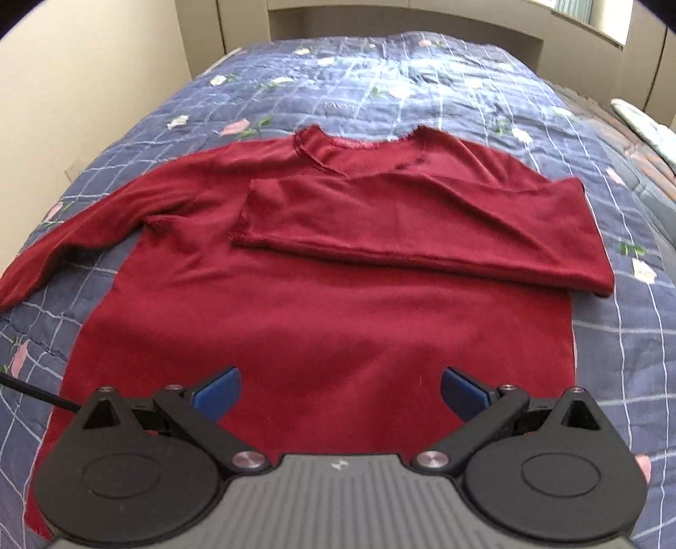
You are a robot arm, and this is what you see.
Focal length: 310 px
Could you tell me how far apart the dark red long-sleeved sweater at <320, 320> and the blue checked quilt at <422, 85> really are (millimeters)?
556mm
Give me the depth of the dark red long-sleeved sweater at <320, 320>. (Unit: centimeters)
21.1cm
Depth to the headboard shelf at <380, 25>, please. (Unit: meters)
1.283m
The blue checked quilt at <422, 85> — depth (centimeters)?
50.9cm
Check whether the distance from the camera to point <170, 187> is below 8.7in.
nope
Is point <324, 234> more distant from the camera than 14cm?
yep
